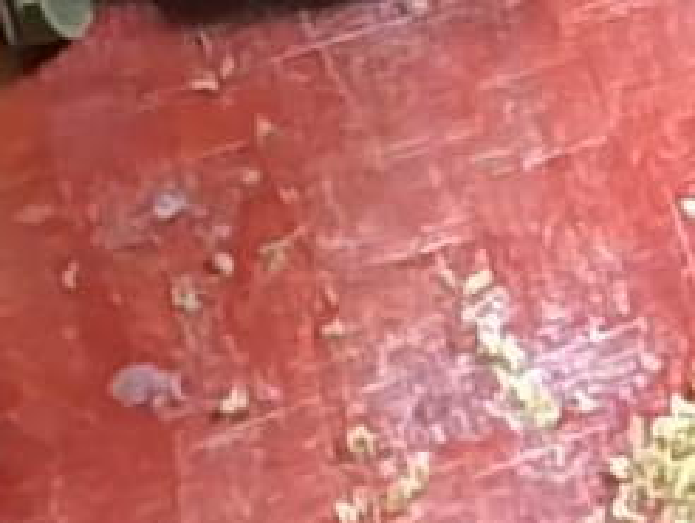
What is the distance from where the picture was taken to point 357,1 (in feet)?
0.789

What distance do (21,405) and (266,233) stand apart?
0.041 metres

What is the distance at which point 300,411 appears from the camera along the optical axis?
0.706ft

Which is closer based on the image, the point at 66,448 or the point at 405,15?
the point at 66,448

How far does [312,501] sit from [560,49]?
76mm

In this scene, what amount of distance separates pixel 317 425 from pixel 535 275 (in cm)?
3.6

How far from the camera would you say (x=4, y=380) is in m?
0.221

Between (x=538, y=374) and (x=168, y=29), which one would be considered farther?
(x=168, y=29)

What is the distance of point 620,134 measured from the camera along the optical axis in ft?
0.747

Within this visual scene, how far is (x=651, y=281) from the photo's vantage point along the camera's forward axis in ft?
0.716

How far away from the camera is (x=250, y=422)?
215 mm

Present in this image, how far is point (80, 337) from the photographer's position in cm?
22.2

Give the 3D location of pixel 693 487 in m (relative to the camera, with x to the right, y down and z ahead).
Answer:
(0.045, 0.029, 0.206)

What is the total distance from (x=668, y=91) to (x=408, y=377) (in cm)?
5.8

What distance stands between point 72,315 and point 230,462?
0.031 m

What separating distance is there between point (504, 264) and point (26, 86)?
7.7 cm

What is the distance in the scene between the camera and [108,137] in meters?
0.234

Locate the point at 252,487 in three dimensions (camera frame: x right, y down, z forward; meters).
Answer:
(-0.012, 0.029, 0.212)

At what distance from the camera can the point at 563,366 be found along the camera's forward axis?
215 millimetres

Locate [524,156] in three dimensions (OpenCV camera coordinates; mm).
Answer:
(25, -15, 228)

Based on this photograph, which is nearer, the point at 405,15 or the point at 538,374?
the point at 538,374
